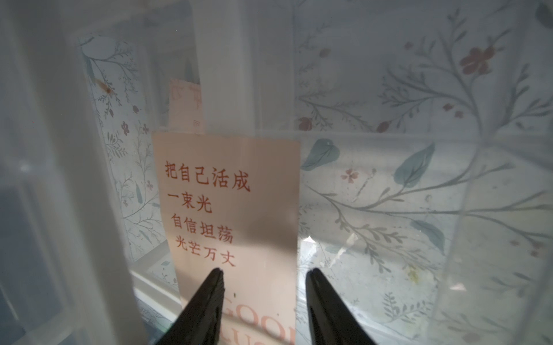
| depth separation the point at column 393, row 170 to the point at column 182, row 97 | 6.7 cm. |
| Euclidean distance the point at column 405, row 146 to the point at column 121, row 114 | 31.4 cm. |
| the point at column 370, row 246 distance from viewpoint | 15.2 cm. |
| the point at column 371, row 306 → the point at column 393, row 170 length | 11.3 cm. |
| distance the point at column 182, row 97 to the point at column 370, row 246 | 21.6 cm. |
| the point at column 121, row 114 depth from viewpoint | 25.4 cm. |
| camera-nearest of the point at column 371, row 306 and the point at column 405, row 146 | The point at column 405, row 146. |
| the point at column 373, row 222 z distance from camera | 14.6 cm. |
